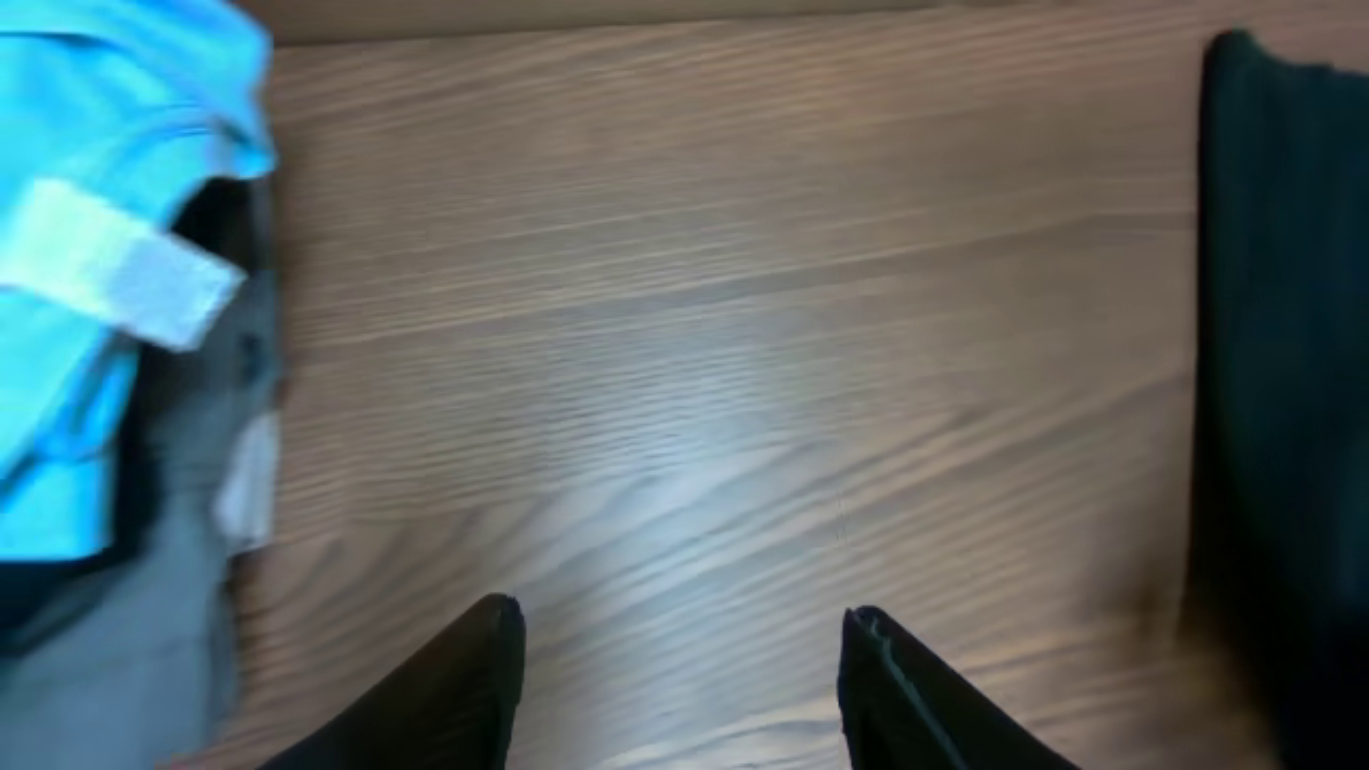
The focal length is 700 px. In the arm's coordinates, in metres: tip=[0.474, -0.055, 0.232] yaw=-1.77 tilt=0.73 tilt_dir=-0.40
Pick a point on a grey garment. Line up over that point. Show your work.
Grey garment: pixel (120, 691)
Spot straight below the gripper: (594, 588)
Gap right in the picture ≈ -0.155 m
Gap up in the picture ≈ -0.031 m
Picture right, in the arm's axes = (cos(yaw), sin(yaw)) = (cos(-1.77), sin(-1.77)) = (-0.198, -0.980)
Picture up, in the arm's axes = (-sin(yaw), cos(yaw)) = (0.980, -0.198)
Move = gap right * picture right + gap up * picture up = -0.155 * (-0.198, -0.980) + (-0.031) * (0.980, -0.198) = (0.000, 0.158) m
Goal = tip + move = (0.474, -0.055) + (0.000, 0.158) = (0.474, 0.103) m
Distance to move = sqrt(0.000^2 + 0.158^2) = 0.158 m
Already lined up (within 0.02 m)? 0.158 >= 0.02, so no
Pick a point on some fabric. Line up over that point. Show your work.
Fabric: pixel (1280, 493)
Spot straight below the gripper: (594, 588)
Gap right in the picture ≈ 0.384 m
Gap up in the picture ≈ 0.052 m
Picture right, in the arm's axes = (cos(yaw), sin(yaw)) = (cos(-1.77), sin(-1.77)) = (-0.198, -0.980)
Picture up, in the arm's axes = (-sin(yaw), cos(yaw)) = (0.980, -0.198)
Move = gap right * picture right + gap up * picture up = 0.384 * (-0.198, -0.980) + 0.052 * (0.980, -0.198) = (-0.025, -0.387) m
Goal = tip + move = (0.474, -0.055) + (-0.025, -0.387) = (0.449, -0.442) m
Distance to move = sqrt((-0.025)^2 + (-0.387)^2) = 0.388 m
Already lined up (within 0.02 m)? 0.388 >= 0.02, so no
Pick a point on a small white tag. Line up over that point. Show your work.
Small white tag: pixel (93, 257)
Spot straight below the gripper: (594, 588)
Gap right in the picture ≈ -0.135 m
Gap up in the picture ≈ 0.083 m
Picture right, in the arm's axes = (cos(yaw), sin(yaw)) = (cos(-1.77), sin(-1.77)) = (-0.198, -0.980)
Picture up, in the arm's axes = (-sin(yaw), cos(yaw)) = (0.980, -0.198)
Move = gap right * picture right + gap up * picture up = -0.135 * (-0.198, -0.980) + 0.083 * (0.980, -0.198) = (0.108, 0.116) m
Goal = tip + move = (0.474, -0.055) + (0.108, 0.116) = (0.582, 0.061) m
Distance to move = sqrt(0.108^2 + 0.116^2) = 0.158 m
Already lined up (within 0.02 m)? 0.158 >= 0.02, so no
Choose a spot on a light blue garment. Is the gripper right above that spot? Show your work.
Light blue garment: pixel (131, 73)
Spot straight below the gripper: (594, 588)
Gap right in the picture ≈ -0.142 m
Gap up in the picture ≈ 0.143 m
Picture right, in the arm's axes = (cos(yaw), sin(yaw)) = (cos(-1.77), sin(-1.77)) = (-0.198, -0.980)
Picture up, in the arm's axes = (-sin(yaw), cos(yaw)) = (0.980, -0.198)
Move = gap right * picture right + gap up * picture up = -0.142 * (-0.198, -0.980) + 0.143 * (0.980, -0.198) = (0.168, 0.111) m
Goal = tip + move = (0.474, -0.055) + (0.168, 0.111) = (0.642, 0.056) m
Distance to move = sqrt(0.168^2 + 0.111^2) = 0.201 m
Lined up (within 0.02 m)? 0.201 >= 0.02, so no
